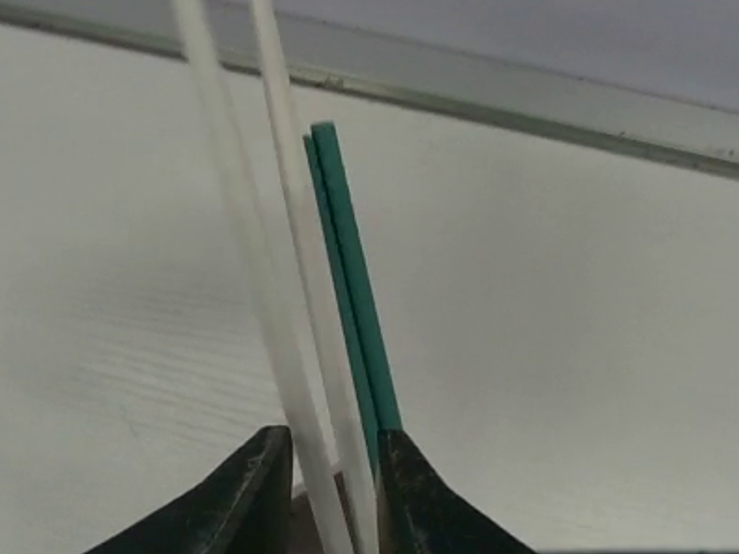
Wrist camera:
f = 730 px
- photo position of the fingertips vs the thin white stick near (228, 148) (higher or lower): lower
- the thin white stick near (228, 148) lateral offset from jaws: left by 44 millimetres
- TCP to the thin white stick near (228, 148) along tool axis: 147 millimetres
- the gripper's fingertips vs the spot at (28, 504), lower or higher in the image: higher
